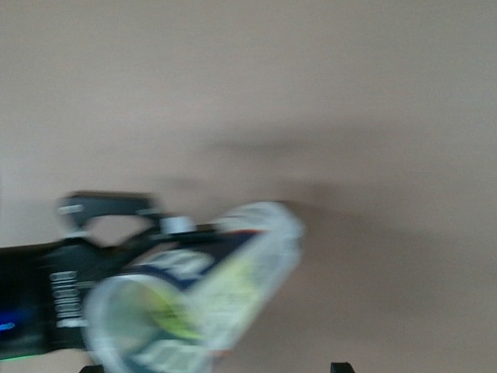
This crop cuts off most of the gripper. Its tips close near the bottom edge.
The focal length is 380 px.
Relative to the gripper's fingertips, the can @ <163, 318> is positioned 3 cm to the left, 0 cm up and 6 cm forward.
